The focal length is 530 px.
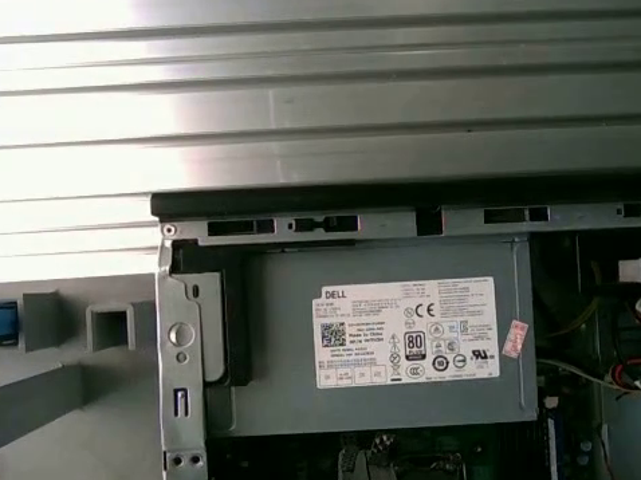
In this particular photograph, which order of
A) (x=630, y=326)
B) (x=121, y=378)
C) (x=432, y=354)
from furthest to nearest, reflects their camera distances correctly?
1. (x=121, y=378)
2. (x=630, y=326)
3. (x=432, y=354)

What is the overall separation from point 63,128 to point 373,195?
10.73 inches

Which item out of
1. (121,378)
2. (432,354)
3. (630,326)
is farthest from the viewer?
(121,378)

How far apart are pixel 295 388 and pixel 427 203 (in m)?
0.09

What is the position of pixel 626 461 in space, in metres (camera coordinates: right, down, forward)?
(0.214, 0.155, 0.355)

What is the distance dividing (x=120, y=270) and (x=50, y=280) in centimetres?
4.8

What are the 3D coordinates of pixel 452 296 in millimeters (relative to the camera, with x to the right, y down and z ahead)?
(55, 24, 221)

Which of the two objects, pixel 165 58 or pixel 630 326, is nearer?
pixel 630 326

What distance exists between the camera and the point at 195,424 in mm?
205

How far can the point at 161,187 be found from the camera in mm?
380

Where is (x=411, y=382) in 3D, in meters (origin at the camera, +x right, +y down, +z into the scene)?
(0.038, 0.060, 0.218)

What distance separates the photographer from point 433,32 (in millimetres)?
383

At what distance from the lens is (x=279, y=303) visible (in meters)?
0.22

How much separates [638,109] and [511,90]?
9.4cm

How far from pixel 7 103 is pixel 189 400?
29.5cm

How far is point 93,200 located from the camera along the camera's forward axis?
38.0cm

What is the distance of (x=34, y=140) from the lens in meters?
0.38

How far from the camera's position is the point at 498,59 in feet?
1.25

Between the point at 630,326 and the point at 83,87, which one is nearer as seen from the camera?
the point at 630,326

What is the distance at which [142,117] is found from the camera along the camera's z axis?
15.08 inches

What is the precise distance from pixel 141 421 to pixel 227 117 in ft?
0.73

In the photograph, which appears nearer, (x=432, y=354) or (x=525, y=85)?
(x=432, y=354)

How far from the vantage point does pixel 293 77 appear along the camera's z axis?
383 millimetres
